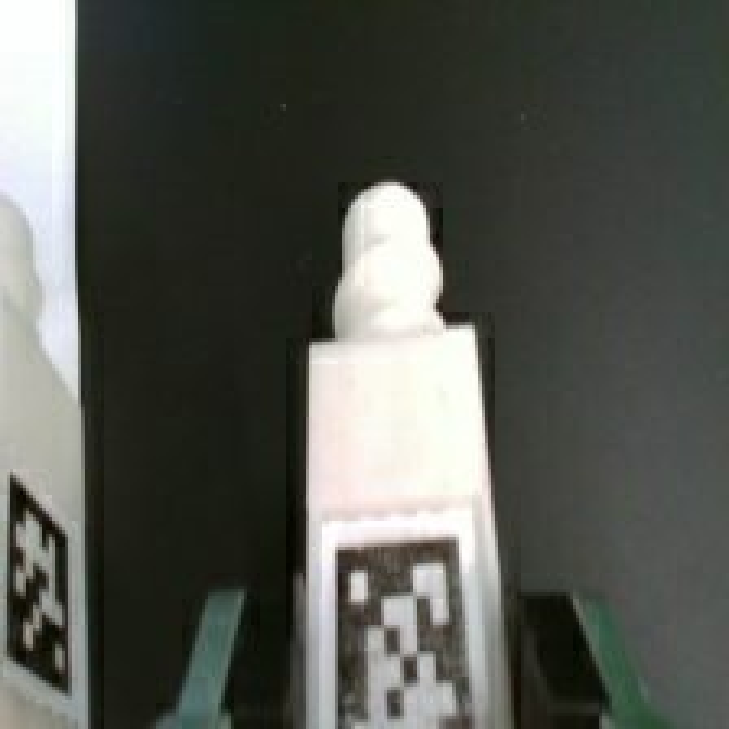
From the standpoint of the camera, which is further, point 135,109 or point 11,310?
point 135,109

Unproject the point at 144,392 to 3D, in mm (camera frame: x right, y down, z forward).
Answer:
(-56, 5, 129)

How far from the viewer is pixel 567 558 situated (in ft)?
0.367

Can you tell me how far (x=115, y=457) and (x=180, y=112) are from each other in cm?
6.5

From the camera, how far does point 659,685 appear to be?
103mm

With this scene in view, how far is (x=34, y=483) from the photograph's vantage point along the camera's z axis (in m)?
0.102

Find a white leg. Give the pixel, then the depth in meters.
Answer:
[405,457], 0.077 meters

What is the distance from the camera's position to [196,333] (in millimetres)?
134

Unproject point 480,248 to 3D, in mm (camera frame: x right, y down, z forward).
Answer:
(30, -17, 138)

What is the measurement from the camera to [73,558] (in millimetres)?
111

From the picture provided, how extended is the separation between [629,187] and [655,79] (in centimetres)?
2.6

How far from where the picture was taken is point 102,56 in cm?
16.7

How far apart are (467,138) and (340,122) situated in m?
0.038

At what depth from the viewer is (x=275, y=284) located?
0.450 feet

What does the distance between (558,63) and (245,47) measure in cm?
9.7

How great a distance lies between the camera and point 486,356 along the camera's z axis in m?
0.128

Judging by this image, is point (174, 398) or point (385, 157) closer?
point (174, 398)

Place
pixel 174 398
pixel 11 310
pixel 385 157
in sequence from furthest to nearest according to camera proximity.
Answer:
pixel 385 157 → pixel 174 398 → pixel 11 310
